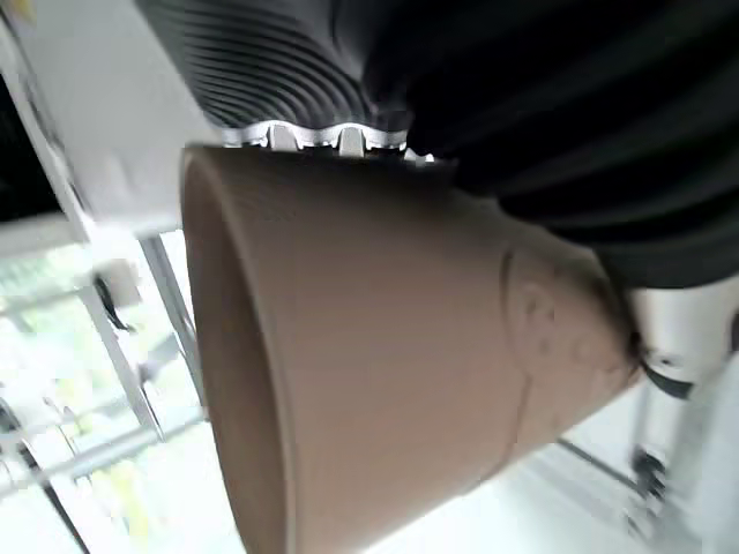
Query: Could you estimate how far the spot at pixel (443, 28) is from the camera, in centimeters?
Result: 5.1 centimeters.
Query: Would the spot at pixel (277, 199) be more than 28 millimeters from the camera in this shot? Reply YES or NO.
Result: YES.
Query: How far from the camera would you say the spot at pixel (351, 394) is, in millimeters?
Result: 63 millimeters.
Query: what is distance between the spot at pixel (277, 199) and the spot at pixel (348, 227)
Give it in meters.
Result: 0.013 meters.
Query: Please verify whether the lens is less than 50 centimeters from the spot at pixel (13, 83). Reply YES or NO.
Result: NO.
